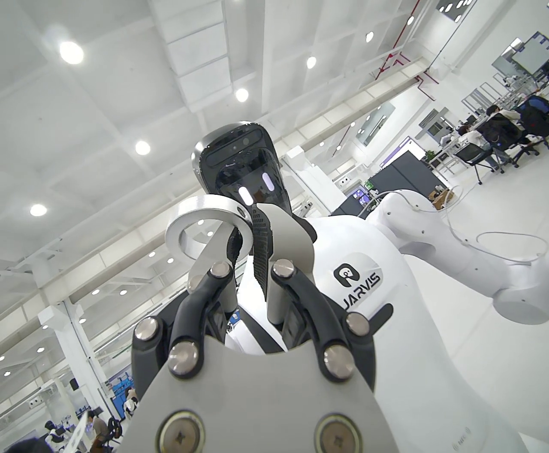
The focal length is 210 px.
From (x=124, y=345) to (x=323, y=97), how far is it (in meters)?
8.62

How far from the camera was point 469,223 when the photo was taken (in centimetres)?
241.3

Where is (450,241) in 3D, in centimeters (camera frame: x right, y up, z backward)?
(36.2, -4.3, -37.3)

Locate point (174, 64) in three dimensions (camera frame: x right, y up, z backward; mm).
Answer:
(-1263, 2188, -2821)

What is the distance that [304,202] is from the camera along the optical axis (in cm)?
563.5

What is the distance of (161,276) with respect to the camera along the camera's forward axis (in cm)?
627.0

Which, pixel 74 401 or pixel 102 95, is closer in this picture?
pixel 102 95

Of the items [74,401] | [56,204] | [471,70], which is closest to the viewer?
[56,204]

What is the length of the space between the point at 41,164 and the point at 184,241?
14.028ft

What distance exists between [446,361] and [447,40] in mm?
6732

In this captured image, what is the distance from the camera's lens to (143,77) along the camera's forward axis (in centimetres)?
279.5

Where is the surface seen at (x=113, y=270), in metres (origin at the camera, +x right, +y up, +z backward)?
(-3.262, -1.105, -4.380)

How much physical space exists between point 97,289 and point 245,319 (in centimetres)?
577.3

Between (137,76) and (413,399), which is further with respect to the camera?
(137,76)

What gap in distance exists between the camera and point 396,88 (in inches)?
204.43

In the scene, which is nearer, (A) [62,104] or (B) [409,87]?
(A) [62,104]

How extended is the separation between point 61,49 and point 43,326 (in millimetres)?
5154

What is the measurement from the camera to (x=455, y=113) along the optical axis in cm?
467.8

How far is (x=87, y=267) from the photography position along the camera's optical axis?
4.30 m

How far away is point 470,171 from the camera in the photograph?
323.9cm

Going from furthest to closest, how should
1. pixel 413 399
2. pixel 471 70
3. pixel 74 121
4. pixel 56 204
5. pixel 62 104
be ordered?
pixel 471 70 > pixel 56 204 > pixel 74 121 > pixel 62 104 > pixel 413 399

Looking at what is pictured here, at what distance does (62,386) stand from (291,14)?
368.48 inches

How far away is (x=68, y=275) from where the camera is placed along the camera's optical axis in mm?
4267
